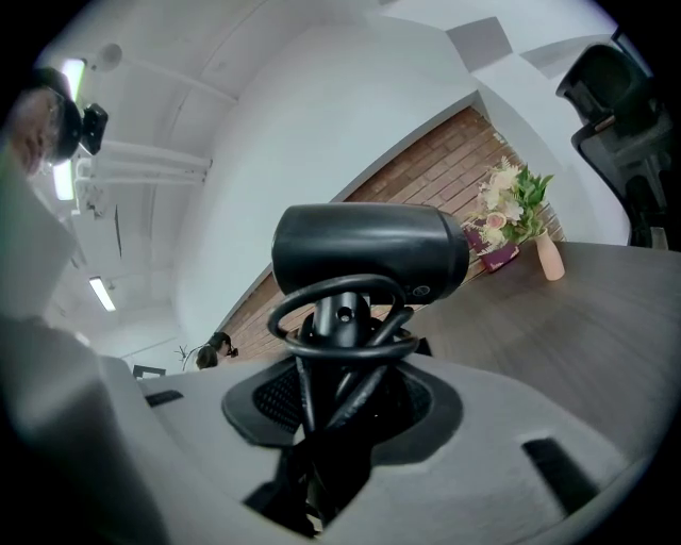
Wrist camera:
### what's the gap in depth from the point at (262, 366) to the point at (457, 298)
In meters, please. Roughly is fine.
about 0.50 m

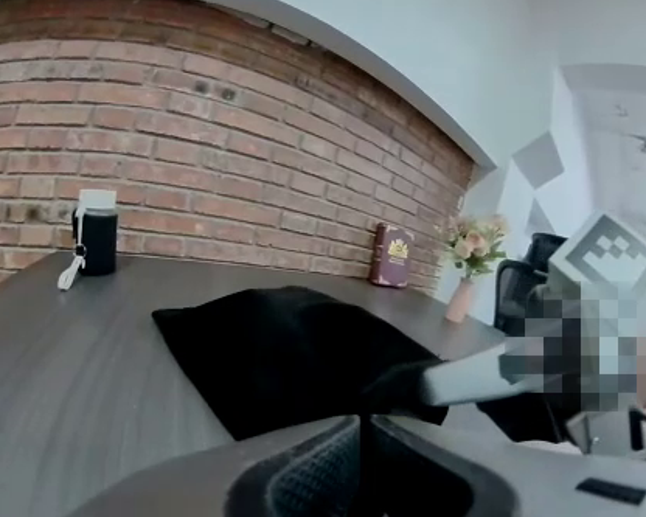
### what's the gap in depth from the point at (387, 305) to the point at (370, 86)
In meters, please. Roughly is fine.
about 0.11 m

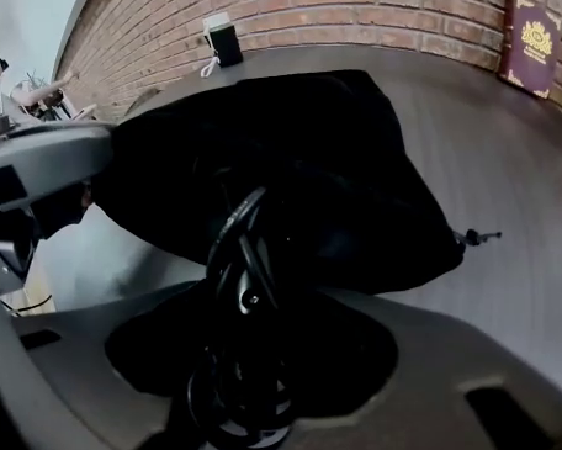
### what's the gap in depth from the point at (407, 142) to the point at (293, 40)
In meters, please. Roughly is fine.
about 0.26 m

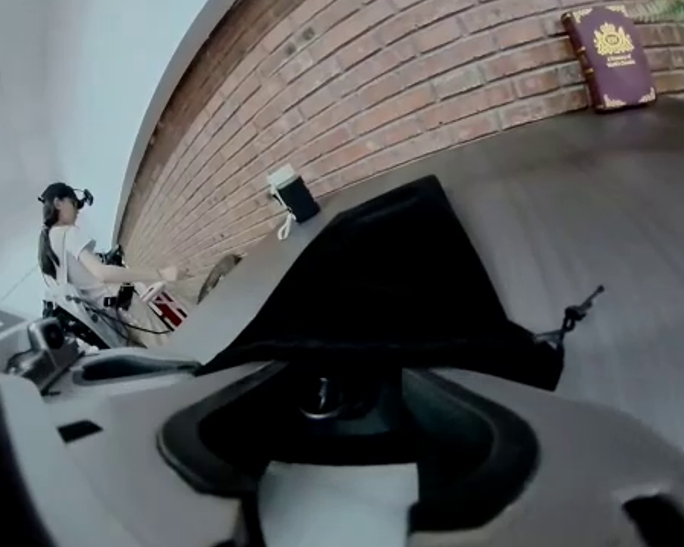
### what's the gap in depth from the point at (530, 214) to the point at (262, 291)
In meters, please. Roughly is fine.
about 0.20 m

